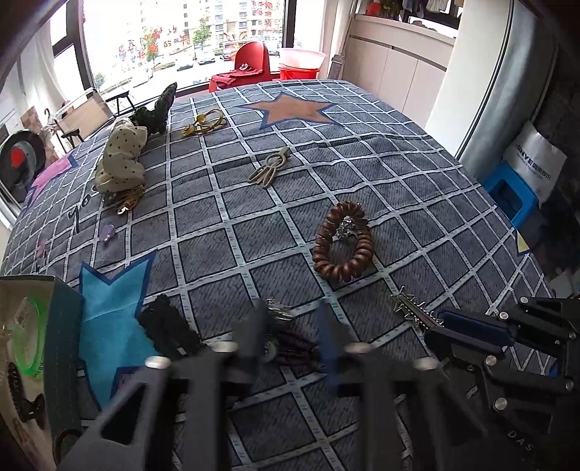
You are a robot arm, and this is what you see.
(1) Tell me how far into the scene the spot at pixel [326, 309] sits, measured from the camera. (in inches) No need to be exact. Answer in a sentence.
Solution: The distance from the camera to the spot at pixel [326, 309] is 4 in.
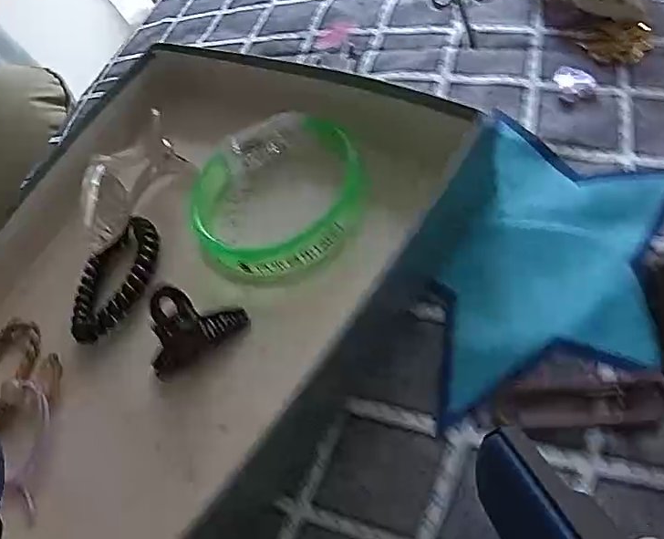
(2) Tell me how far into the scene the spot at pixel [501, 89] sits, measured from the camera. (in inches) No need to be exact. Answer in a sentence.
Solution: The distance from the camera to the spot at pixel [501, 89] is 9 in.
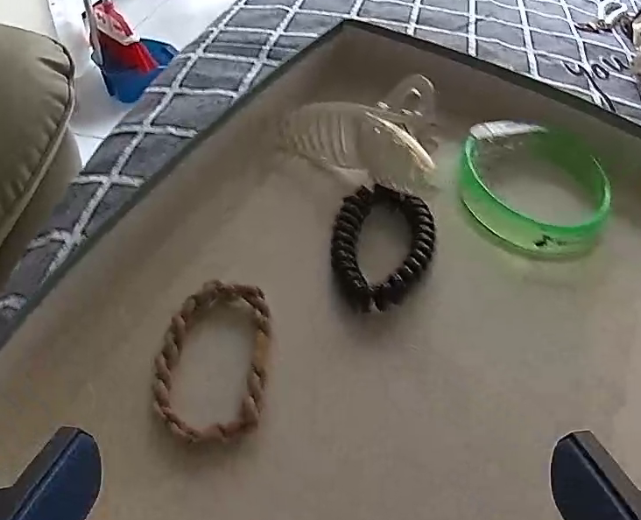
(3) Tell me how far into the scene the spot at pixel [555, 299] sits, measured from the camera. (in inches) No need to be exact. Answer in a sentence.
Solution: The distance from the camera to the spot at pixel [555, 299] is 8 in.
